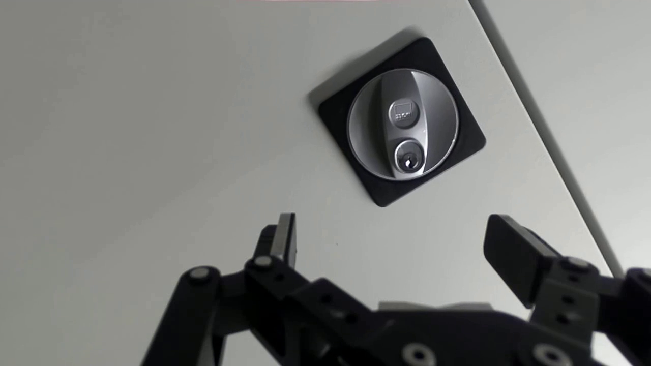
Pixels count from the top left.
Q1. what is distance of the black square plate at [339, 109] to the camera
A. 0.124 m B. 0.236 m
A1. B.

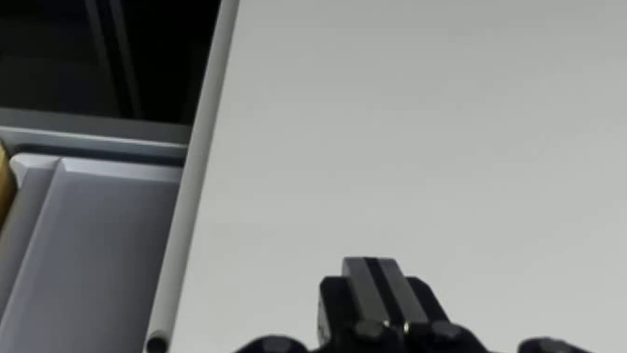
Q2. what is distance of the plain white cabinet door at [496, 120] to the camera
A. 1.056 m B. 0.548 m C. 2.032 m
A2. B.

